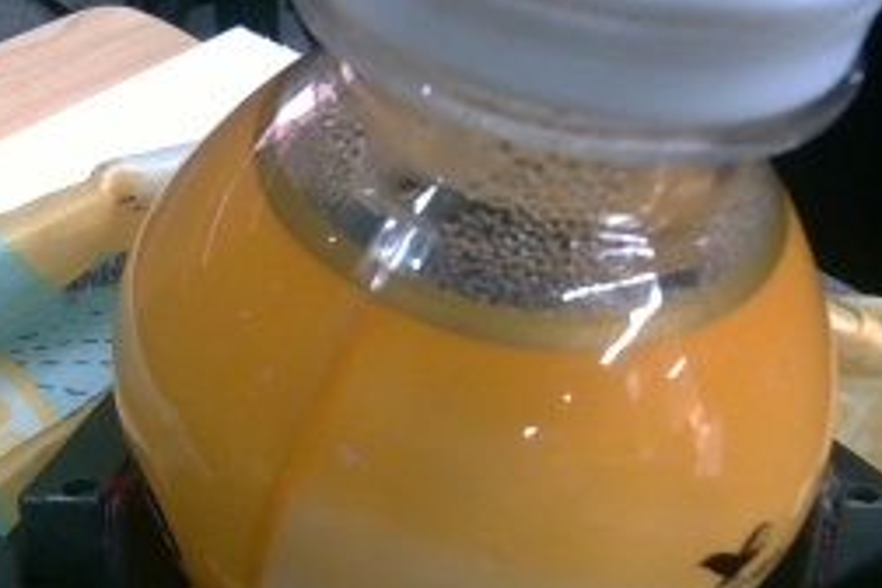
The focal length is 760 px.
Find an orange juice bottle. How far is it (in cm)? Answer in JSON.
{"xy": [470, 348], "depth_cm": 5.8}
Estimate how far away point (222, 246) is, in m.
0.07
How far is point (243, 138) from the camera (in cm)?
6.8
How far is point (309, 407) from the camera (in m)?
0.06
